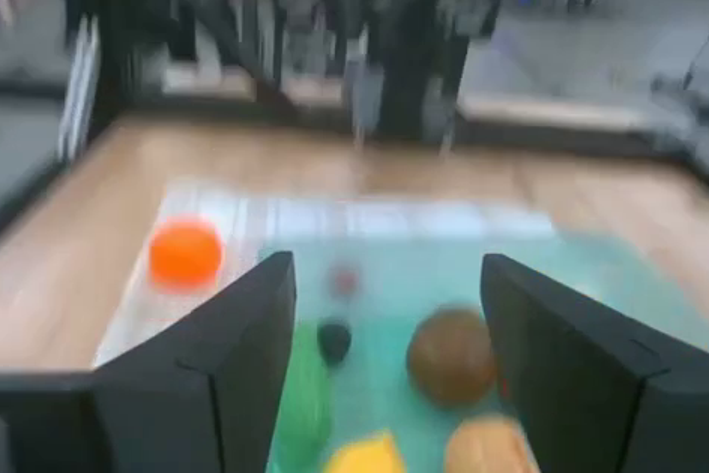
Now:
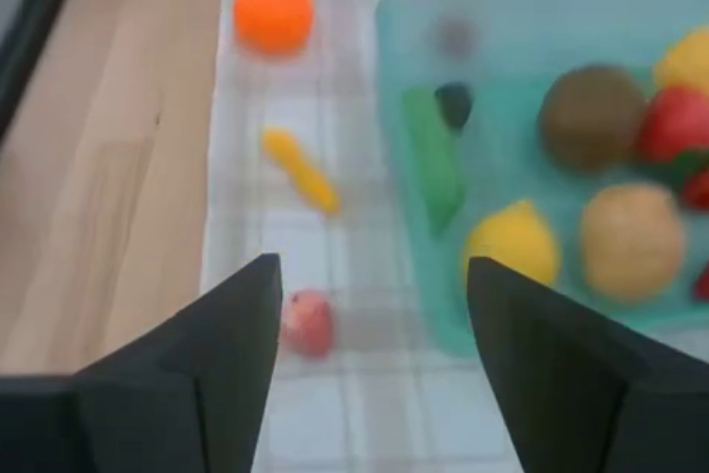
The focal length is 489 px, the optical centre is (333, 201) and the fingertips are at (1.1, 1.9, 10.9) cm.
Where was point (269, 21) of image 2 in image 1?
[178, 258]
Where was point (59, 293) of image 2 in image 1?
out of view
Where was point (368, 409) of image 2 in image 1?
out of view
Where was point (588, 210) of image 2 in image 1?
[450, 447]
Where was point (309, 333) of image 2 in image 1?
out of view
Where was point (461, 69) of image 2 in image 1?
[346, 309]
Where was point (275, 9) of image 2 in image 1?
[185, 248]
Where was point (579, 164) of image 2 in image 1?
[441, 398]
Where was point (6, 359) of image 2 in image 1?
out of view
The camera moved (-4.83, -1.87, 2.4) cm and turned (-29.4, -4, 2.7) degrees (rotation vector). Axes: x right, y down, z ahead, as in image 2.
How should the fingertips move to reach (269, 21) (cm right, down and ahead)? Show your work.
In image 1: (178, 258)
Lens distortion: small
Corrected for the turn = (178, 258) rotated by (29.4, 4, -2.7) degrees = (203, 5)
Parallax in x = 203 - 269 = -66 px
Pixels from centre = 203 - 333 = -130 px
Depth = (focal length × move right - pixels from centre × move ahead) / parallax = (489 × (-4.83) - (-130) × 2.4) / (-66) = (-2361.87 - (-312)) / (-66) = -2049.87 / (-66) = 31.1 cm
Right of the camera = (x - centre x) × depth / focal length = (269 - 333) × 31.1 / 489 = -4.1 cm
Down from the camera = (y - centre y) × depth / focal length = (21 - 201) × 31.1 / 489 = -11.4 cm
From the fingertips = (right, down, depth) - fingertips = (-4.1, -11.4, 31.1) - (1.1, 1.9, 10.9) = (-5.2, -13.3, 20.2) cm
If I closed now, would that point be between the fingertips? no
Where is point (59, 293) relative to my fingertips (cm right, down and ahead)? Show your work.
In image 1: out of view, so can't triangulate
Depth ≈ 25.3 cm
Right of the camera = (x - centre x) × depth / focal length = (59 - 333) × 25.3 / 489 = -14.2 cm
Down from the camera = (y - centre y) × depth / focal length = (293 - 201) × 25.3 / 489 = 4.8 cm
From the fingertips = (right, down, depth) - fingertips = (-14.2, 4.8, 25.3) - (1.1, 1.9, 10.9) = (-15.3, 2.9, 14.4) cm
If I closed now, would that point be between the fingertips? no
